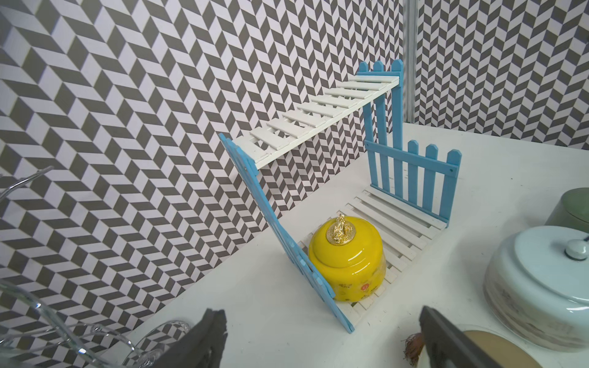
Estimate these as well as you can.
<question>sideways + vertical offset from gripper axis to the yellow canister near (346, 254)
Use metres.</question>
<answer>You'd move 0.054 metres to the right and 0.135 metres down.</answer>
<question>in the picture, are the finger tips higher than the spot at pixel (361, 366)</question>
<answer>Yes.</answer>
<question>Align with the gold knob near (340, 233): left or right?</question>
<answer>right</answer>
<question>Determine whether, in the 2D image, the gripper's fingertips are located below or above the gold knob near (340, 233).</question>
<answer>The gripper's fingertips appear below the gold knob near (340, 233) in the 2D image.</answer>
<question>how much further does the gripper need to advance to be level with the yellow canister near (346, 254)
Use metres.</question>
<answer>About 0.191 metres along the axis.</answer>
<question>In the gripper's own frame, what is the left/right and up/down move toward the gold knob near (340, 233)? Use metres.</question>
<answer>The sideways and vertical offset from the gripper's axis to the gold knob near (340, 233) is 0.047 metres to the right and 0.113 metres down.</answer>
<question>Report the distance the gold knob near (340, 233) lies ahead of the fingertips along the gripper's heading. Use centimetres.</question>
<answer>21.5 centimetres ahead.</answer>
